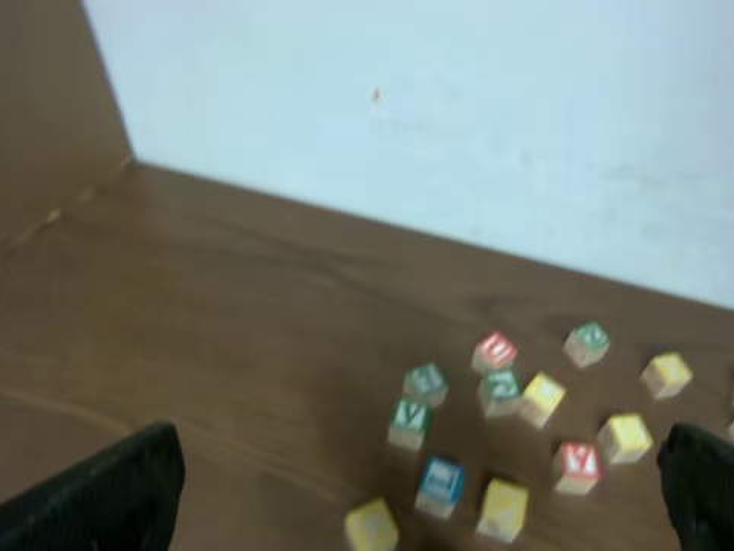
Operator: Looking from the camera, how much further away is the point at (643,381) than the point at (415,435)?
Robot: It's 71 millimetres farther away.
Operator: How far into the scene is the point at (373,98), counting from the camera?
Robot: It's roughly 555 millimetres from the lens.
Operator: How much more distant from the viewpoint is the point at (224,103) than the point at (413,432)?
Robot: 210 millimetres more distance.
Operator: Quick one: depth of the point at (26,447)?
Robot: Its depth is about 436 millimetres.
